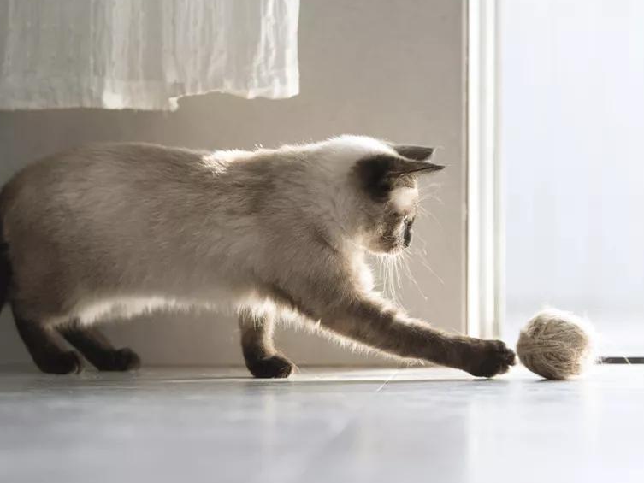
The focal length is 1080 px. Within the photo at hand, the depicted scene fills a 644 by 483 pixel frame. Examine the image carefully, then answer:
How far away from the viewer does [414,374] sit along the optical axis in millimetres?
2506

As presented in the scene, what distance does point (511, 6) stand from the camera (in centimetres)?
302

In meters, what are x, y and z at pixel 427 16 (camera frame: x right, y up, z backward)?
(0.27, 0.58, -2.80)

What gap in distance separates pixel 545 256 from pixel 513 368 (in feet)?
1.73

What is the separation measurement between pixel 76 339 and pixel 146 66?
0.69m

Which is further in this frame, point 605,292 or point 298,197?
point 605,292

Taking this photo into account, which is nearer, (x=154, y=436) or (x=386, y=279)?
(x=154, y=436)

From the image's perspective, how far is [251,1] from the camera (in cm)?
266

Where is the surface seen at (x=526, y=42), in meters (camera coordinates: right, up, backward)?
(0.57, 0.55, -2.99)

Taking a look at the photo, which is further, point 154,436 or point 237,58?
point 237,58

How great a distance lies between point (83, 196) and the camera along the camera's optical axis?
2464 mm

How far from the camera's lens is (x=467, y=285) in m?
2.81

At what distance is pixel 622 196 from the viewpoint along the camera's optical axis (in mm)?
2975

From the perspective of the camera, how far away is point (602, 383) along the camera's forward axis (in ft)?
7.19

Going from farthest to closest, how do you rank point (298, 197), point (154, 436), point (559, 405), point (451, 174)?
point (451, 174) → point (298, 197) → point (559, 405) → point (154, 436)

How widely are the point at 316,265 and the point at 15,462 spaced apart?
1.11 meters

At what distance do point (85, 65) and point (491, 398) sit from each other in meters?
1.42

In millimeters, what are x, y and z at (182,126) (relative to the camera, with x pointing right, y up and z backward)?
(-367, 304, -2874)

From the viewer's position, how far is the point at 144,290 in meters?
2.43

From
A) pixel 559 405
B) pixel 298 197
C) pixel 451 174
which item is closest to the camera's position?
pixel 559 405

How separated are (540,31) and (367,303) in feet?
3.84

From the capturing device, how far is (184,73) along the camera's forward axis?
2692 mm

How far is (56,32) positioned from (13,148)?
375 millimetres
